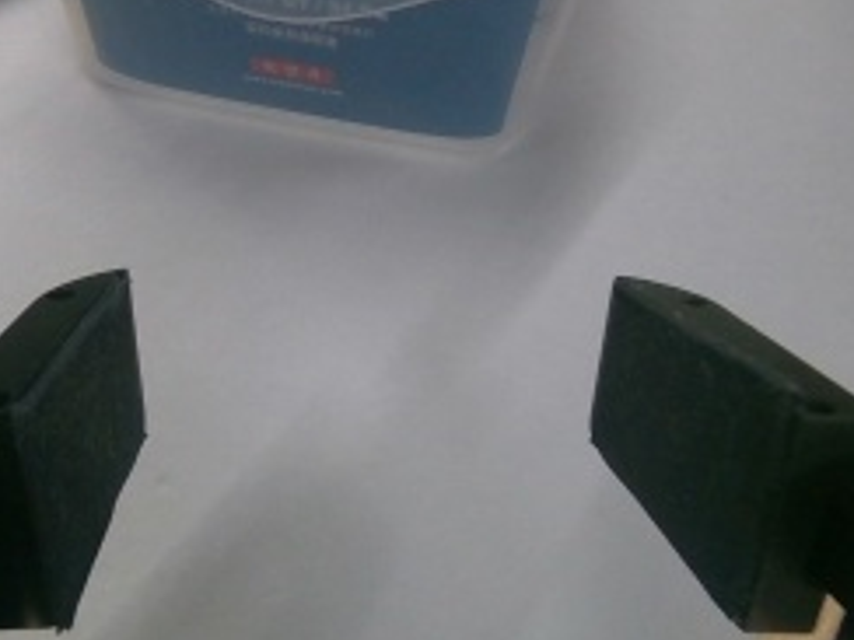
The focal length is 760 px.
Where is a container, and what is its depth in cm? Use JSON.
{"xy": [372, 26], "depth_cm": 15.2}
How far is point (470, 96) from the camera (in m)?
0.164
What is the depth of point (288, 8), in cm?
15.2
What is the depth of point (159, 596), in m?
0.127
